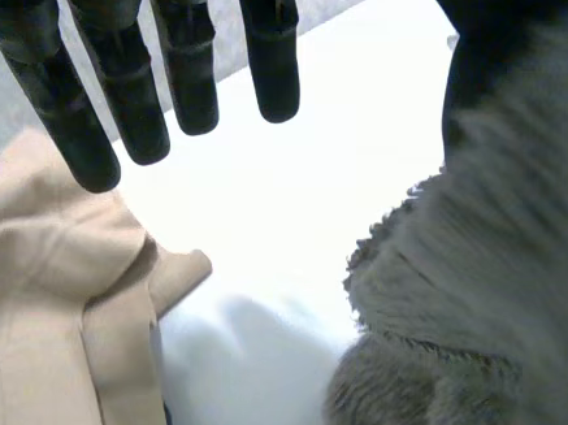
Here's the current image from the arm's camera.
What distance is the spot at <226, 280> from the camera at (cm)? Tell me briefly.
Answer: The depth of the spot at <226, 280> is 24.8 centimeters.
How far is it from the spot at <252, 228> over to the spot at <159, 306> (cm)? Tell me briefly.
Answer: From the spot at <252, 228> to the spot at <159, 306> it is 7.2 centimeters.
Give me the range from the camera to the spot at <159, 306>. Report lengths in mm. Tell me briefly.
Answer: In camera coordinates, the spot at <159, 306> has a depth of 236 millimeters.
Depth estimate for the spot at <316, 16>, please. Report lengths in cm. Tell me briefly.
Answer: Seen from the camera, the spot at <316, 16> lies at a depth of 71.0 centimeters.
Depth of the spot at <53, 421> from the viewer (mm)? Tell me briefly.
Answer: The camera is separated from the spot at <53, 421> by 159 millimeters.
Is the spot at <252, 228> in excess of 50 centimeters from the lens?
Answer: Nope.
